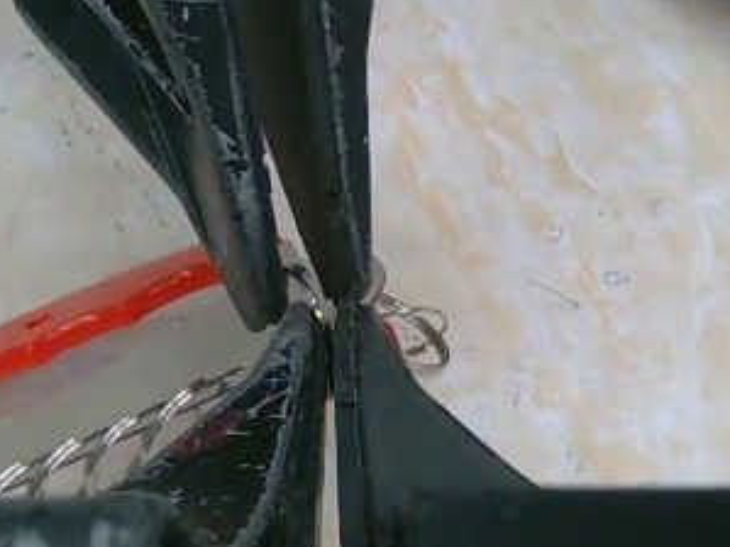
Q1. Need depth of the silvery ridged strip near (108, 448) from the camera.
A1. roughly 238 mm

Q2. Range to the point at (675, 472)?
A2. roughly 299 mm

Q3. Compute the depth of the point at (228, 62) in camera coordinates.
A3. roughly 132 mm

